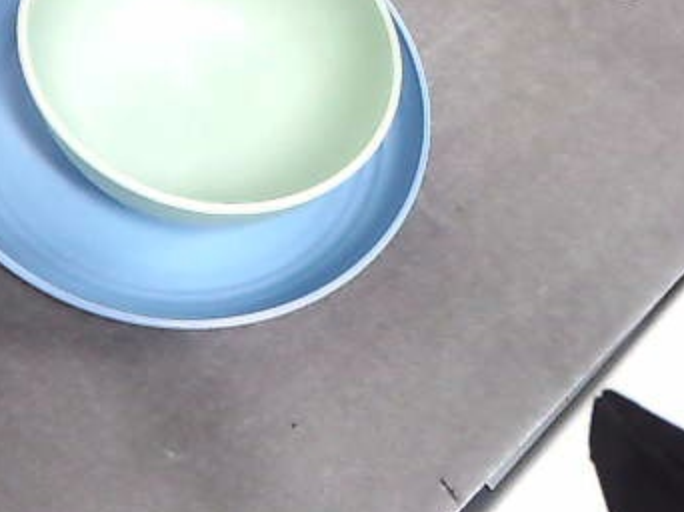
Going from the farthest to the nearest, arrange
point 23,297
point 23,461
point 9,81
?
point 9,81 → point 23,297 → point 23,461

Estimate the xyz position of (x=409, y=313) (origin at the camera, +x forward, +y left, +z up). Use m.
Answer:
(0.361, -0.026, -0.022)

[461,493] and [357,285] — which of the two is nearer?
[461,493]

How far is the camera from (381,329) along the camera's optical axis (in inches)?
13.97

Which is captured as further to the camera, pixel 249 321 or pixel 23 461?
pixel 249 321

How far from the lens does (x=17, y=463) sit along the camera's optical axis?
11.76 inches

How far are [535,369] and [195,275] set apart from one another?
137 millimetres

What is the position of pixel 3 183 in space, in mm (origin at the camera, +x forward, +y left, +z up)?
(327, 126, 27)

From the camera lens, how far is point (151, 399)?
32.0 cm

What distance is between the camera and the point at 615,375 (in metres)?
0.374

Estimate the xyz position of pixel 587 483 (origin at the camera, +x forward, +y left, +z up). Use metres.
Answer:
(0.353, -0.090, -0.084)

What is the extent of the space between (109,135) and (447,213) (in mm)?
143

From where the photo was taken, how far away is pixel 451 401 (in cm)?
35.0

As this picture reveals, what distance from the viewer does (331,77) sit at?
1.205ft

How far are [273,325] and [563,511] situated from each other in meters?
0.124

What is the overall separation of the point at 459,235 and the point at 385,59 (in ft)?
0.264

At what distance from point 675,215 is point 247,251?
0.193m

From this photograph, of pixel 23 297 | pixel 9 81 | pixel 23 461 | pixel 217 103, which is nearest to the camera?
pixel 23 461

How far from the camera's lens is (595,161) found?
414 millimetres

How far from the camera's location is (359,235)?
352 millimetres

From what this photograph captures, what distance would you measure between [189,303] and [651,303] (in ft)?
0.634

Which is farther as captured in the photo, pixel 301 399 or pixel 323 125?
pixel 323 125

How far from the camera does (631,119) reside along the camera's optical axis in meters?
0.429
